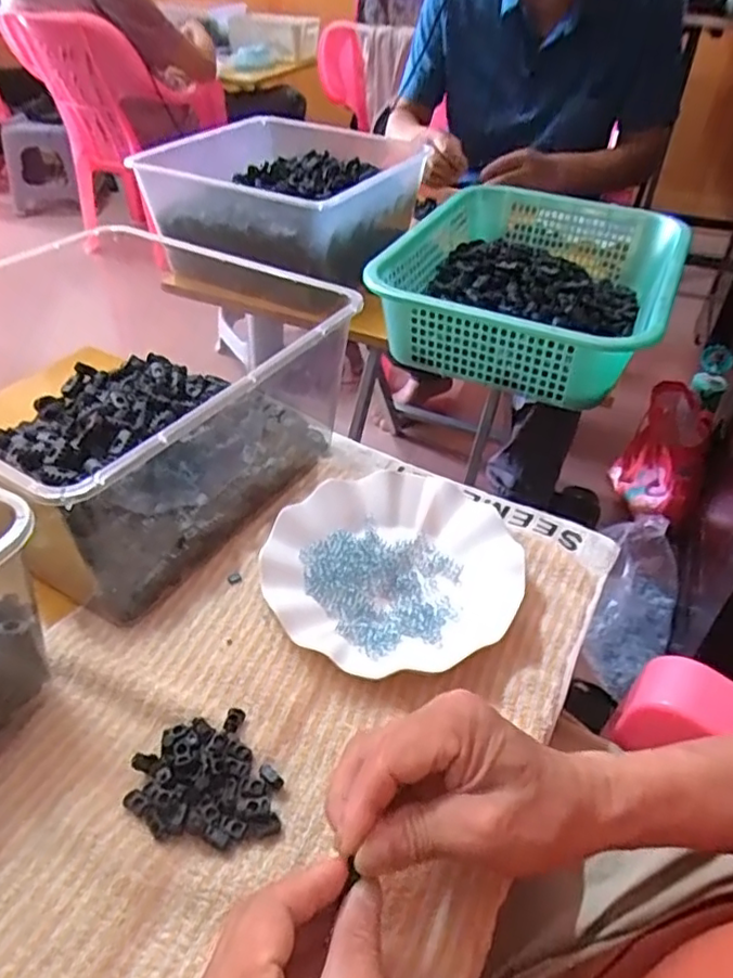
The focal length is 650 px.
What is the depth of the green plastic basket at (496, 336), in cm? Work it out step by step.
Opposite edges: (364, 266), (665, 333)
Physical size ~ 36.9 cm
Size in pixels = sqrt((665 - 364)**2 + (333 - 266)**2) = 308 px
Distance from the camera = focal length * physical size / size in pixels = 650 * 36.9 / 308 = 77.9 cm
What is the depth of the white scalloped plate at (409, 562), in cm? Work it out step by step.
Opposite edges: (259, 574), (525, 574)
Physical size ~ 19.6 cm
Size in pixels = 525 - 259 = 266 px
Distance from the camera = focal length * physical size / size in pixels = 650 * 19.6 / 266 = 47.9 cm
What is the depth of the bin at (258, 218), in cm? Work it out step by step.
Opposite edges: (126, 159), (406, 232)
Physical size ~ 38.9 cm
Size in pixels = sqrt((406 - 126)**2 + (232 - 159)**2) = 289 px
Distance from the camera = focal length * physical size / size in pixels = 650 * 38.9 / 289 = 87.5 cm
